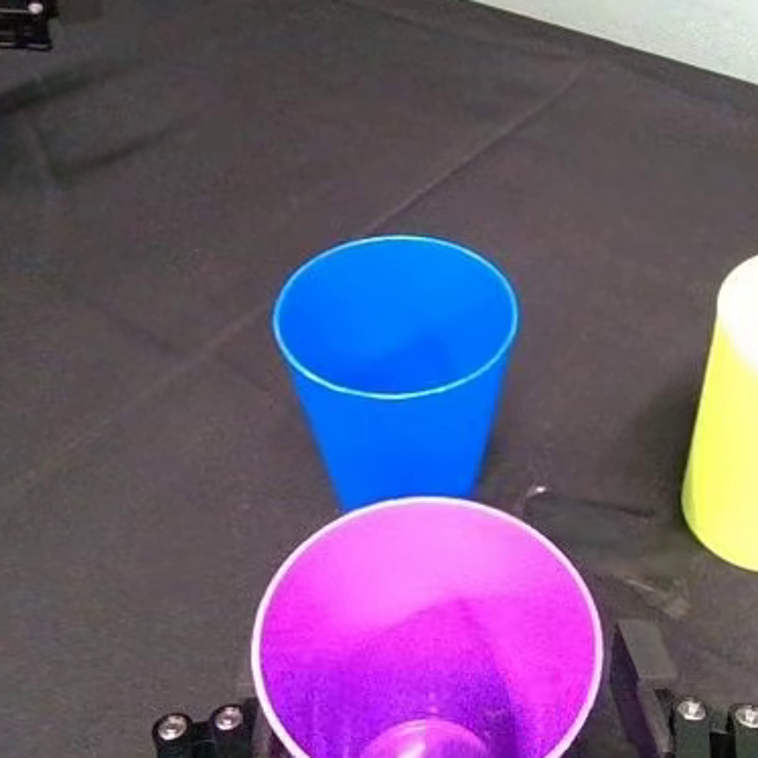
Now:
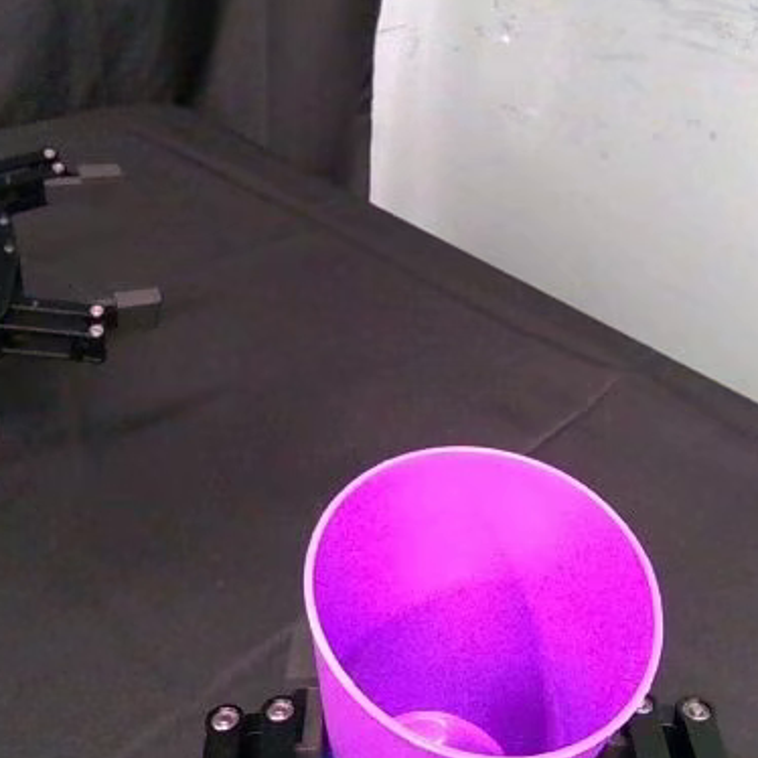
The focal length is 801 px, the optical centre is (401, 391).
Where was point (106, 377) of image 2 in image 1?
[71, 127]
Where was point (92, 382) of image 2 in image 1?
[57, 132]
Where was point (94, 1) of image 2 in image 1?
out of view
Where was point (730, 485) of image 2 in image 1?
[701, 142]
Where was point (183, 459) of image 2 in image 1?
[156, 180]
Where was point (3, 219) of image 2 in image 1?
out of view
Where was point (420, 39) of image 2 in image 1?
out of view
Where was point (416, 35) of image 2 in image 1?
out of view
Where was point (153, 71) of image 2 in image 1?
out of view
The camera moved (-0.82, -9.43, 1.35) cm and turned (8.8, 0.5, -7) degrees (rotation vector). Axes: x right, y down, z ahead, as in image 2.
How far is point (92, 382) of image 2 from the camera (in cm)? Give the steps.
Same point in image 1: (57, 132)
Lens distortion: small
Without the rotation = (57, 132) rotated by (-8.8, -0.5, 7) degrees = (88, 223)
Parallax in y = 223 − 382 = -159 px
Pixels from centre = 223 − 391 = -168 px
Depth = (focal length × move down − pixels from centre × move ahead) ÷ parallax = (801 × (-9.43) − (-168) × 1.35) ÷ (-159) = (-7553.43 − (-226.8)) ÷ (-159) = -7326.63 ÷ (-159) = 46.1 cm
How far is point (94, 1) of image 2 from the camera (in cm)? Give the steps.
Same point in image 1: out of view, so can't triangulate
Depth ≈ 74.0 cm
